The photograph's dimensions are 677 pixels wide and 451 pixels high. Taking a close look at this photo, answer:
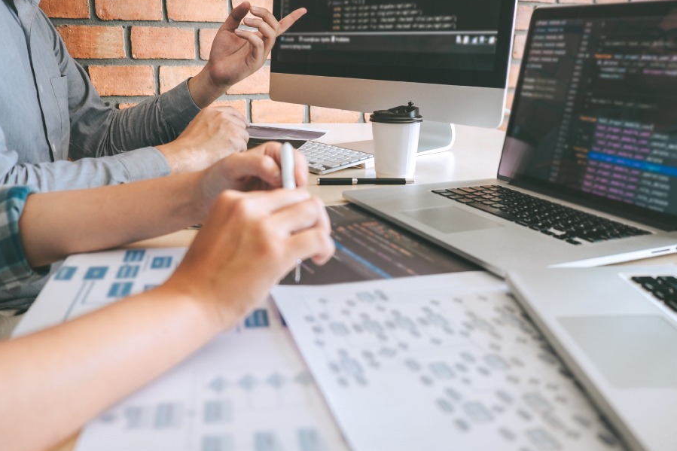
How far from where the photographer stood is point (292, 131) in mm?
1359

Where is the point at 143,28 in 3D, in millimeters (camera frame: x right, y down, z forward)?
(-547, -553, 1642)

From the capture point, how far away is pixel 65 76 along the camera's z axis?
4.03 feet

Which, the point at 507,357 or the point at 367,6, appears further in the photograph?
the point at 367,6

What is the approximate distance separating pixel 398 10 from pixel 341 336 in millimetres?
813

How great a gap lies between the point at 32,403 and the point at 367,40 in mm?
947

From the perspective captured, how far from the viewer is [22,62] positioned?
0.99 m

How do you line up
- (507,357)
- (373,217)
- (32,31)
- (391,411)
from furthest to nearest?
1. (32,31)
2. (373,217)
3. (507,357)
4. (391,411)

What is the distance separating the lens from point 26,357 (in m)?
0.35

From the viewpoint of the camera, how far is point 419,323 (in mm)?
428

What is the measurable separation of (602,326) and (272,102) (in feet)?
5.26

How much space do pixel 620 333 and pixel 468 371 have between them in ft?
0.38

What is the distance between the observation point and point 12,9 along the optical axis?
1.01m

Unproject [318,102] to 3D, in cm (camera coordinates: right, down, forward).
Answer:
(-4, -26, 124)

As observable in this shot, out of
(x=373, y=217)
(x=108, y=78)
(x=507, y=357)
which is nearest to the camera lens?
(x=507, y=357)

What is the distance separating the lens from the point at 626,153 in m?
0.69

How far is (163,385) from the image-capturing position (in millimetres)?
363

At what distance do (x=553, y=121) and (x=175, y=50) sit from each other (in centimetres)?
124

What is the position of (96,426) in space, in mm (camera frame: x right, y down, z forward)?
(-138, 115, 326)

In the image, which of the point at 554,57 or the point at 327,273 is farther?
the point at 554,57

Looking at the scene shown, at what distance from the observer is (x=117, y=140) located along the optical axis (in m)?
1.29

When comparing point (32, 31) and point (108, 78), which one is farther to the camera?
point (108, 78)

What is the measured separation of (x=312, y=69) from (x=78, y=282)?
0.84 meters
